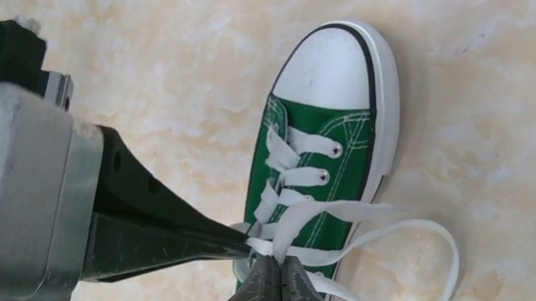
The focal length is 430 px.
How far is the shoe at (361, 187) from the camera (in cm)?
25.9
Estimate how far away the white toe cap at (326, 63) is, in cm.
26.0
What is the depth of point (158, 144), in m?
0.38
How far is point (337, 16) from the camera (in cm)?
29.6
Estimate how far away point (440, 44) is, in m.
0.26
